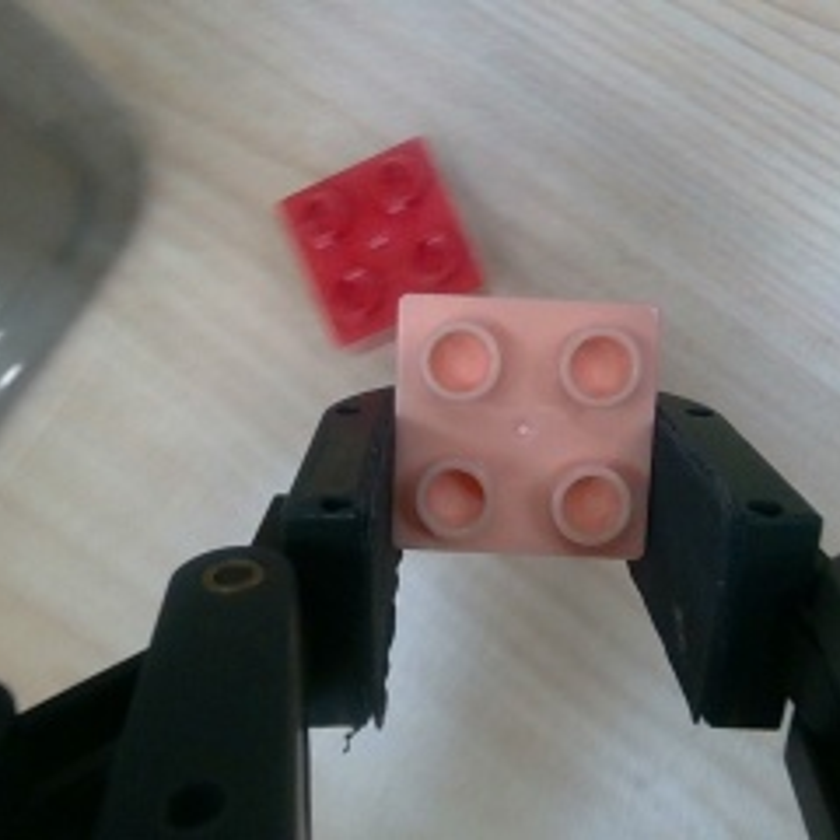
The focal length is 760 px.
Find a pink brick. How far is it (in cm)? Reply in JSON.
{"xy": [526, 379], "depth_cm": 10.1}
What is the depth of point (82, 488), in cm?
17.2
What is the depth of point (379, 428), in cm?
9.6
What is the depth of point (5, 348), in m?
0.173
